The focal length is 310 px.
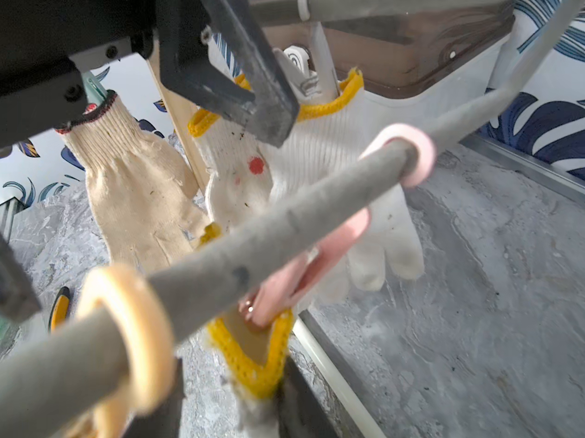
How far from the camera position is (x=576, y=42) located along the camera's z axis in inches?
15.54

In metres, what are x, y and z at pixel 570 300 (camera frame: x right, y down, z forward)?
(0.247, 0.067, 0.348)

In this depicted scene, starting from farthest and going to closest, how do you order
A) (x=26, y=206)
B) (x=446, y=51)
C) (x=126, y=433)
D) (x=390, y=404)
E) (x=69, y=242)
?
(x=26, y=206) → (x=69, y=242) → (x=446, y=51) → (x=390, y=404) → (x=126, y=433)

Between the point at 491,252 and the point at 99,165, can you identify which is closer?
the point at 99,165

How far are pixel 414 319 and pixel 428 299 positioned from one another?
26 millimetres

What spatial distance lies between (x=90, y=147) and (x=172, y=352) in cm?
27.3

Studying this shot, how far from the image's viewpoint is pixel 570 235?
15.35 inches

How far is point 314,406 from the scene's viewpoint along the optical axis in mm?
77

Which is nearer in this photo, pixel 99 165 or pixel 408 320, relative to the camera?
pixel 99 165

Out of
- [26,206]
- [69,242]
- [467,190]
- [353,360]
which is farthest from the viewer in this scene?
[26,206]

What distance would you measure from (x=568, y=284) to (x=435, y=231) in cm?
11.3

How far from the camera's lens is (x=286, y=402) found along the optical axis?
7.9 cm

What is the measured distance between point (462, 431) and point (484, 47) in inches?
14.10

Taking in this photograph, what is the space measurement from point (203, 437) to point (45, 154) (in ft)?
1.95

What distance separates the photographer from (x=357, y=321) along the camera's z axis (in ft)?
1.15

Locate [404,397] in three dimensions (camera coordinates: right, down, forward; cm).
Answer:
(9.2, 14.3, 30.6)

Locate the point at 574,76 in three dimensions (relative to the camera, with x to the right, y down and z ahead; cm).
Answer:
(31.1, -15.3, 41.5)

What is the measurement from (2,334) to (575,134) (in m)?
0.78

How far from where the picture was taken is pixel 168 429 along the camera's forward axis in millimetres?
75

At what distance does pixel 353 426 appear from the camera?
0.965 ft

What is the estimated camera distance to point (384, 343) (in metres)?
0.33

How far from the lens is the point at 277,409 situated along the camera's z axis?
96mm

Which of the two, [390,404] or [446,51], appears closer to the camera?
[390,404]
